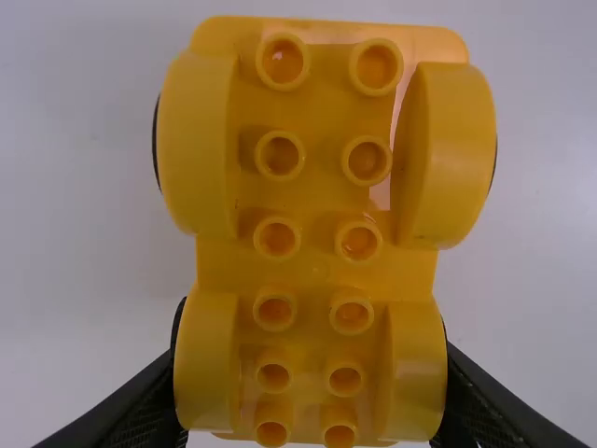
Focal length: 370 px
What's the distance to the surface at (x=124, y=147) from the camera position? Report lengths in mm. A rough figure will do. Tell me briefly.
127 mm from the camera.

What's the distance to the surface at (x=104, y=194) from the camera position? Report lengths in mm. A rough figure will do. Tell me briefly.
131 mm from the camera.

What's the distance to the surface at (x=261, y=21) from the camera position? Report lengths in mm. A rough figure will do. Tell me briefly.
67 mm from the camera.

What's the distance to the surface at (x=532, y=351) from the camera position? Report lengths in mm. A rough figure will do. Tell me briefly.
163 mm from the camera.

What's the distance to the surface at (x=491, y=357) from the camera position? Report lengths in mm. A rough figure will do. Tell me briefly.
163 mm from the camera.

